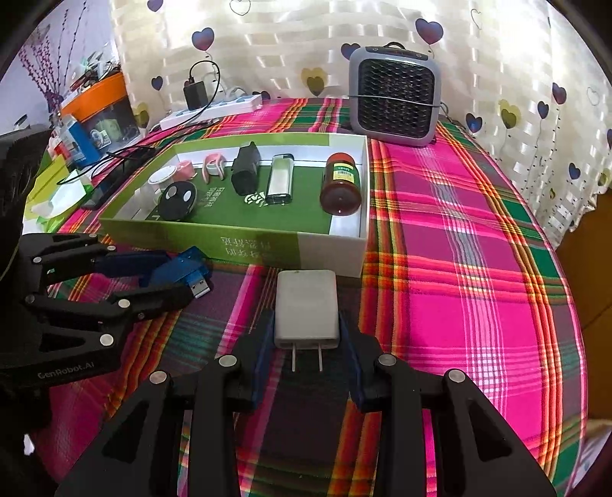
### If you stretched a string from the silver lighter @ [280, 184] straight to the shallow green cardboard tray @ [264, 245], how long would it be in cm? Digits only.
8.3

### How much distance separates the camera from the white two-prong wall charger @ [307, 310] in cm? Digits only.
11.3

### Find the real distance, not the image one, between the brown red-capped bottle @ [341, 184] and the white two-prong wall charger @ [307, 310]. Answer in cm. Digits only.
9.2

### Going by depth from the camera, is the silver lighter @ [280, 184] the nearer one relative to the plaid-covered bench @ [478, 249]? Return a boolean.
false

